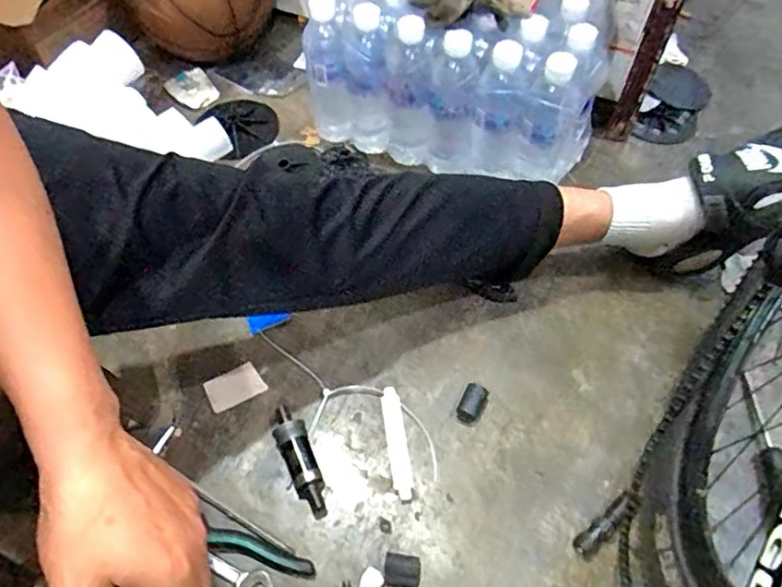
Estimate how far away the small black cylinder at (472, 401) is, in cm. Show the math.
Edges: (481, 385), (463, 423)
Real span ≈ 4.8 cm
Apparent span = √((481 - 463)² + (423 - 385)²) = 42 px
Focal length ≈ 580 px
Distance from the camera = focal length · real span / apparent span = 580 · 4.8 / 42 = 66.3 cm
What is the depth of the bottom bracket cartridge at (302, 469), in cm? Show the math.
Edges: (280, 405), (322, 518)
Real span ≈ 12.8 cm
Apparent span = √((322 - 280)² + (518 - 405)²) = 121 px
Distance from the camera = focal length · real span / apparent span = 580 · 12.8 / 121 = 61.4 cm
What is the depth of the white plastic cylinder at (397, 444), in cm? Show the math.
Edges: (387, 386), (406, 501)
Real span ≈ 12.6 cm
Apparent span = √((406 - 387)² + (501 - 386)²) = 117 px
Distance from the camera = focal length · real span / apparent span = 580 · 12.6 / 117 = 62.5 cm
